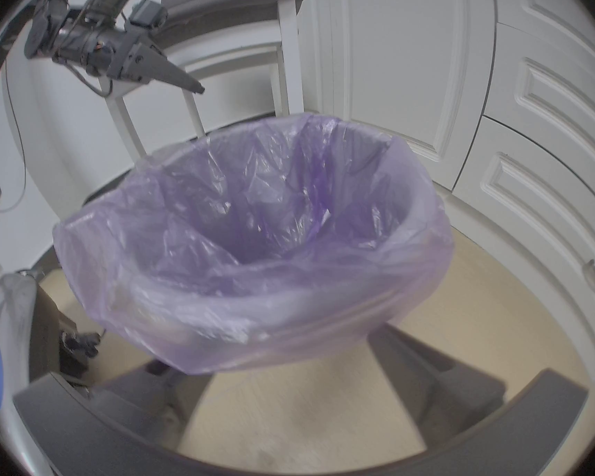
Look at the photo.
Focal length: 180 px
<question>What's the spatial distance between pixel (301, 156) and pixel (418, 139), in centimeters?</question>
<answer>around 32 centimeters</answer>
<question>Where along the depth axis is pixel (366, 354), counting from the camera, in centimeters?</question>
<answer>around 23 centimeters</answer>
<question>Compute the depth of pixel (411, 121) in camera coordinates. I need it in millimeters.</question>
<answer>around 317 millimeters</answer>
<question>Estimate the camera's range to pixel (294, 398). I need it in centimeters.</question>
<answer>around 20 centimeters</answer>
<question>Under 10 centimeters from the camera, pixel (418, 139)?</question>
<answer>no</answer>
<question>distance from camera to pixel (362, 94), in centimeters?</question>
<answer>around 38 centimeters</answer>
